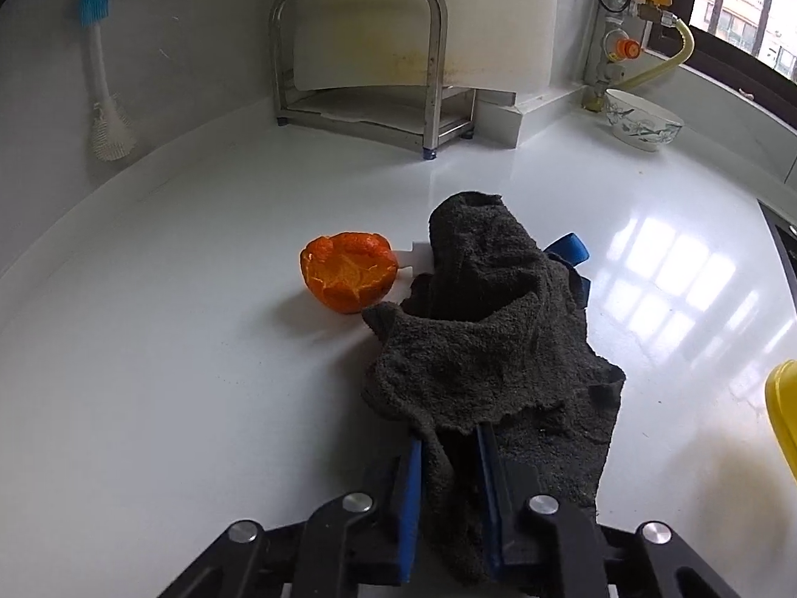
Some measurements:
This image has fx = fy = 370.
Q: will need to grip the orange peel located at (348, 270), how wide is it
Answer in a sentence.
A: To grasp the orange peel located at (348, 270), the gripper must open about 4.7cm.
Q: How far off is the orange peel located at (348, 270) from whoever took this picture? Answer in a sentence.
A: The orange peel located at (348, 270) has a depth from the camera of 17.0cm.
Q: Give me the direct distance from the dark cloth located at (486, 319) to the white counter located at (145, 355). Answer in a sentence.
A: The distance separating the dark cloth located at (486, 319) and the white counter located at (145, 355) is roughly 18.2cm.
